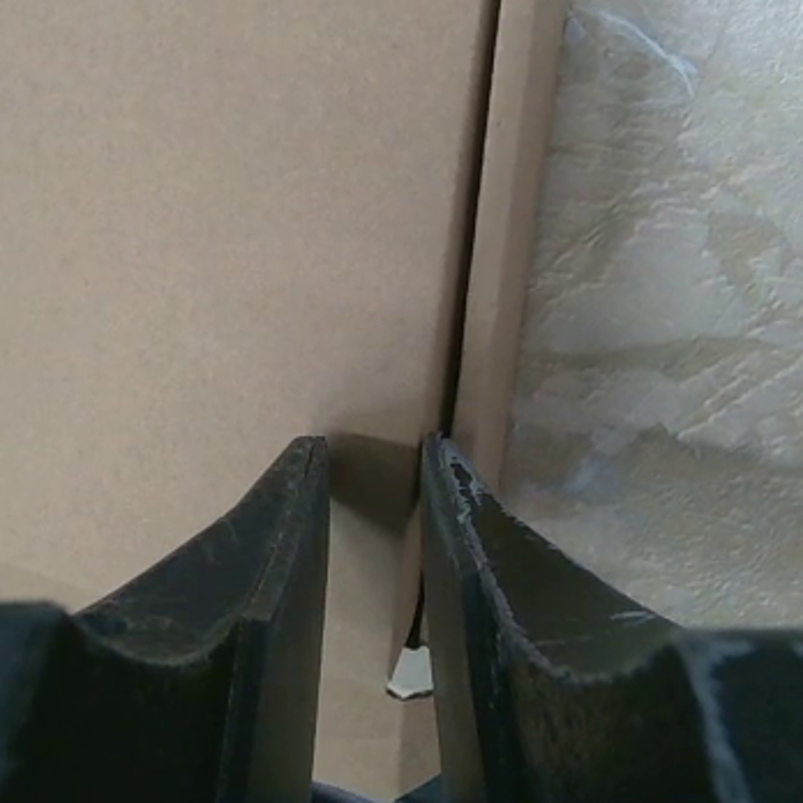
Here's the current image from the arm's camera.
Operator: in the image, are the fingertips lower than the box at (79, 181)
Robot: Yes.
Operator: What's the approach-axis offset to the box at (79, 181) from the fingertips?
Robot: 1.7in.
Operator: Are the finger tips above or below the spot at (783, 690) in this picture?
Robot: The finger tips appear above the spot at (783, 690) in the picture.
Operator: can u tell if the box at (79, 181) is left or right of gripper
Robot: Easy: left.
